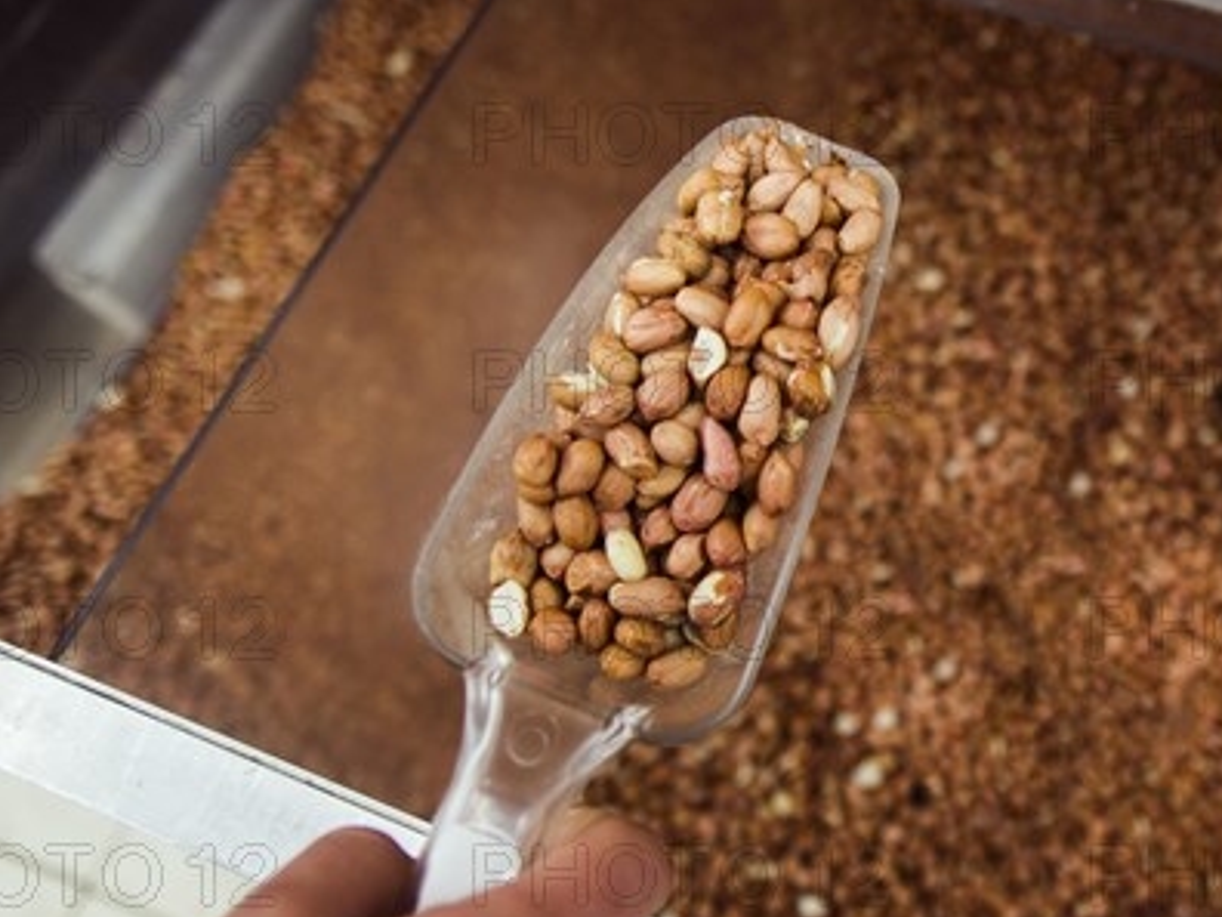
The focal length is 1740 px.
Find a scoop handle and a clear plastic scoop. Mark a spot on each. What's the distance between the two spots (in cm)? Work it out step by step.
Scoop handle: pixel (510, 776), depth ≈ 37.8 cm
Clear plastic scoop: pixel (569, 693), depth ≈ 40.3 cm
Difference across the image ≈ 1.8 cm
Depth difference = 40.3 - 37.8 = 2.5 cm
Total distance = √(difference across the image² + depth difference²) = √(1.8² + 2.5²) = 3.1 cm
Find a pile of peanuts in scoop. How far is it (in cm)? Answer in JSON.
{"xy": [689, 418], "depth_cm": 40.8}
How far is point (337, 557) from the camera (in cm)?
55.0
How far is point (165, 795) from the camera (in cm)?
40.7
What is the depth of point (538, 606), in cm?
39.9
